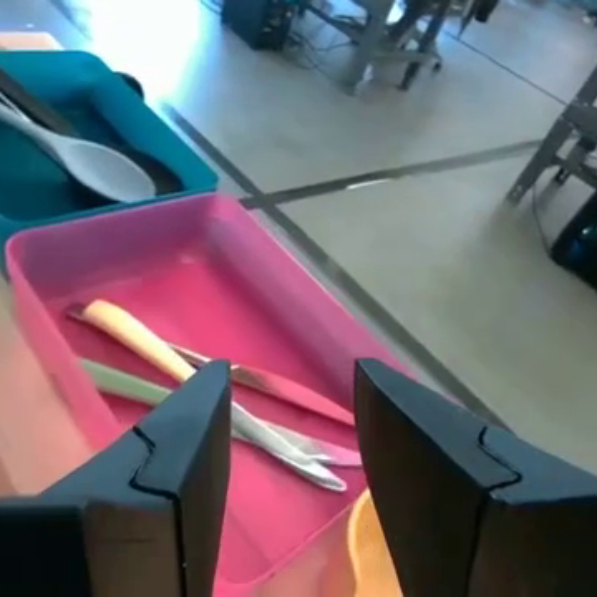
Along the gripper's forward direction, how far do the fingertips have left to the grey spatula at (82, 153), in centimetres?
Approximately 38.0 centimetres.
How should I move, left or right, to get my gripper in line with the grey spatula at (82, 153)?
Left, that's it.
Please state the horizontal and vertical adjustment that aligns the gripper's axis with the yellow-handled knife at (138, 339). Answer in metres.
Go 0.090 metres left and 0.106 metres down.
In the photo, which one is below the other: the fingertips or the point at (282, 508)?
In the photo, the point at (282, 508) is below the fingertips.
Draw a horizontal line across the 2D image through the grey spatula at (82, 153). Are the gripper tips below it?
Yes.
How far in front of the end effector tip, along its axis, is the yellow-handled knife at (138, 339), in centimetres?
Still 24.7 centimetres.
